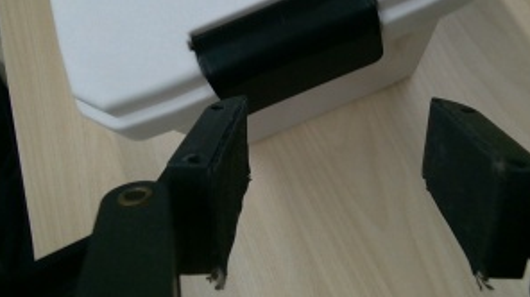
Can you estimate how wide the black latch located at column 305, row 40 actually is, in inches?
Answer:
1.4 inches.
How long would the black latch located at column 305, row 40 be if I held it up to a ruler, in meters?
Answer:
0.067 meters.
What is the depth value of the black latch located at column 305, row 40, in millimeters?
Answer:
143 millimeters.
